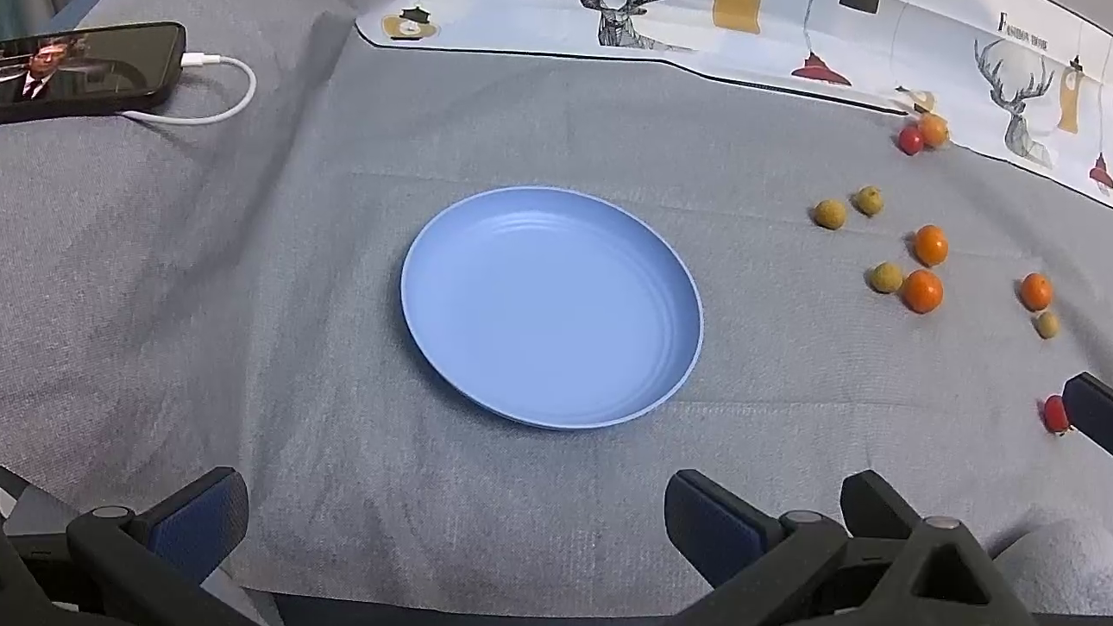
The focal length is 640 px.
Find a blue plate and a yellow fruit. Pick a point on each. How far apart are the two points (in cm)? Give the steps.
Blue plate: at (543, 301), depth: about 42.0 cm
Yellow fruit: at (831, 211), depth: about 48.5 cm
Difference across the image: about 27.8 cm
Depth difference = 48.5 - 42.0 = 6.5 cm
Distance = sqrt(difference across the image^2 + depth difference^2) = sqrt(27.8^2 + 6.5^2) = 28.5 cm
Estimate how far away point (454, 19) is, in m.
0.651
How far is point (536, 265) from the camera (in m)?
0.437
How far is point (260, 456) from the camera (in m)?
0.347
